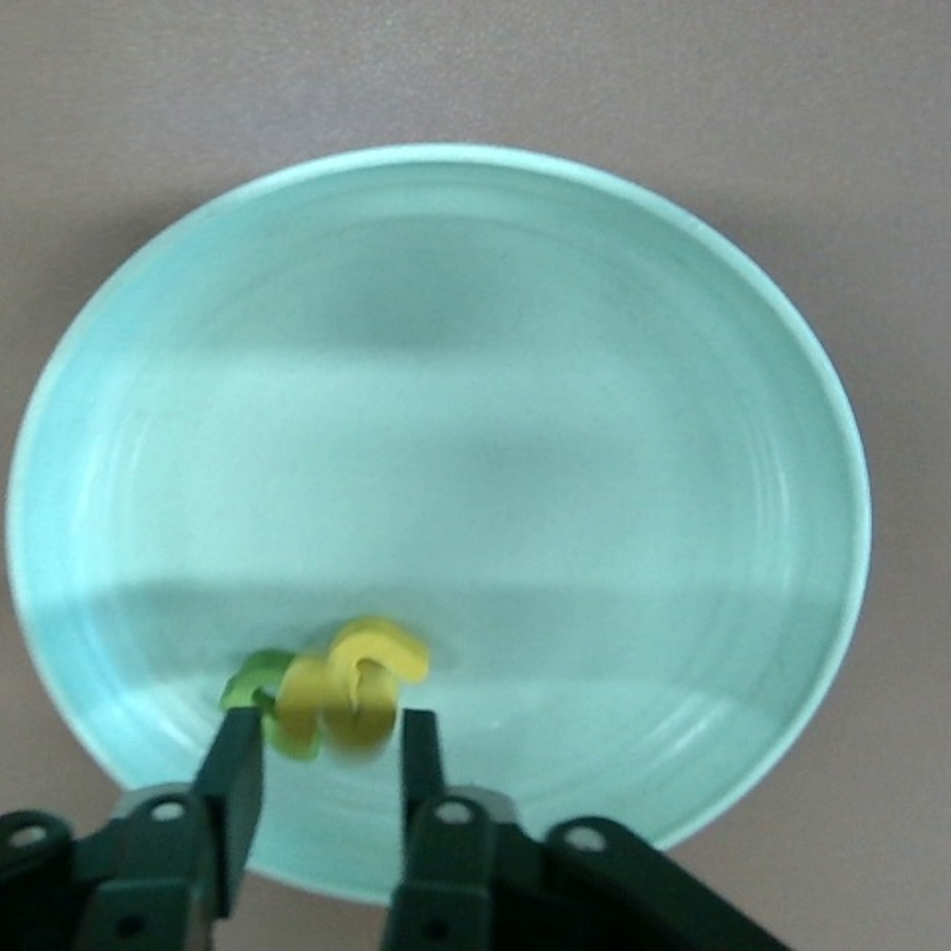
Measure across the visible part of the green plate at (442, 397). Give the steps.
Physical size ≈ 18.6 cm
Opposite edges: (18, 434), (870, 532)
Size in the image = sqrt((870 - 18)^2 + (532 - 434)^2) = 858 px
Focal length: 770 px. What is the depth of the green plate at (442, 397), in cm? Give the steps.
Depth = focal length * physical size / size in the image = 770 * 18.6 / 858 = 16.7 cm
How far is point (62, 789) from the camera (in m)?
0.24
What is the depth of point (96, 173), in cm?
17.0
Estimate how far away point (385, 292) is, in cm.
17.3
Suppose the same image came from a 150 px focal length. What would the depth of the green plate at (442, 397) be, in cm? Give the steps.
Depth = focal length * physical size / size in the image = 150 * 18.6 / 858 = 3.3 cm
